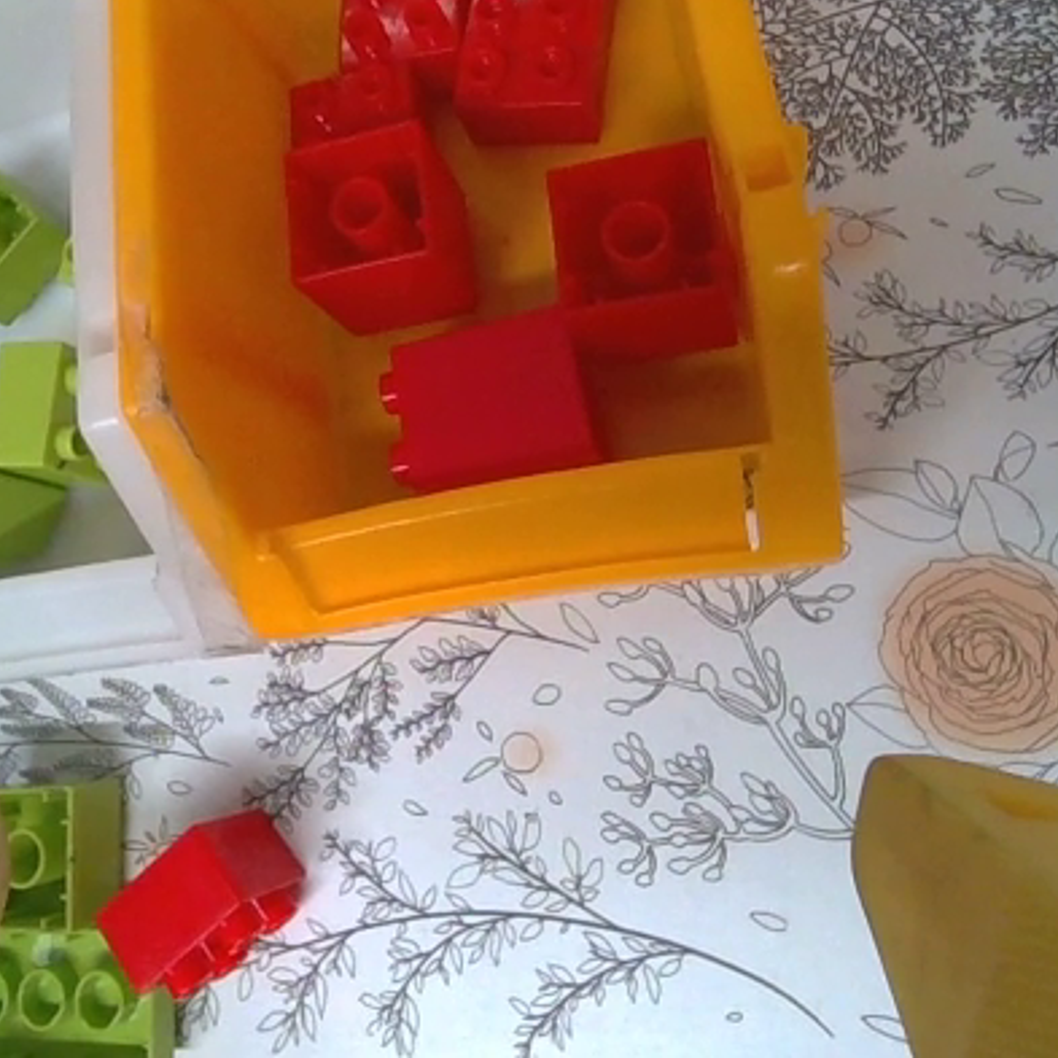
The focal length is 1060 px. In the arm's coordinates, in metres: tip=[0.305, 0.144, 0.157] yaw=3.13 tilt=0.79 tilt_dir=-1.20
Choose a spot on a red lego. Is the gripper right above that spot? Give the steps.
Red lego: pixel (205, 897)
Going straight down, the gripper lands at: (662, 756)
Error right in the image ≈ -0.091 m
Error up in the image ≈ -0.026 m
Image right, in the arm's axes = (cos(yaw), sin(yaw)) = (cos(3.13), sin(3.13)) = (-1.000, 0.012)
Image up, in the arm's axes = (-sin(yaw), cos(yaw)) = (-0.012, -1.000)
Move = error right × image right + error up × image up = -0.091 × (-1.000, 0.012) + (-0.026) × (-0.012, -1.000) = (0.091, 0.025) m
Target = tip + move = (0.305, 0.144) + (0.091, 0.025) = (0.396, 0.169) m
Length of the move = √(0.091² + 0.025²) = 0.094 m
Lined up (within 0.02 m)? 0.094 ≥ 0.02, so no
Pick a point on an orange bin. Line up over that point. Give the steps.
Orange bin: pixel (491, 534)
Going straight down, the gripper lands at: (662, 756)
Error right in the image ≈ -0.023 m
Error up in the image ≈ 0.043 m
Image right, in the arm's axes = (cos(yaw), sin(yaw)) = (cos(3.13), sin(3.13)) = (-1.000, 0.012)
Image up, in the arm's axes = (-sin(yaw), cos(yaw)) = (-0.012, -1.000)
Move = error right × image right + error up × image up = -0.023 × (-1.000, 0.012) + 0.043 × (-0.012, -1.000) = (0.022, -0.043) m
Target = tip + move = (0.305, 0.144) + (0.022, -0.043) = (0.327, 0.101) m
Length of the move = √(0.022² + (-0.043)²) = 0.048 m
Lined up already (within 0.02 m)? 0.048 ≥ 0.02, so no
